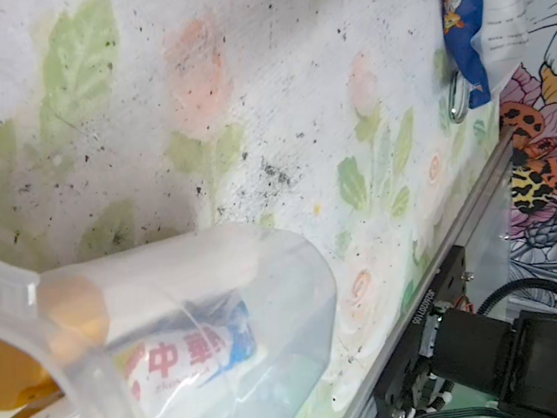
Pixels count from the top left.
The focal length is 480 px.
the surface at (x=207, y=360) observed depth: 0.142 m
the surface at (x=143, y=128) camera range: 0.186 m
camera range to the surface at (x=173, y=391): 0.127 m
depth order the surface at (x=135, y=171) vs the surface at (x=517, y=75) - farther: the surface at (x=517, y=75)
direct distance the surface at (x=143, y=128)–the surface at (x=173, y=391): 0.100 m
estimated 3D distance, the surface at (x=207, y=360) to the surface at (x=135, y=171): 0.080 m
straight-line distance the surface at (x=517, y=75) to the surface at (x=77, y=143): 0.629 m
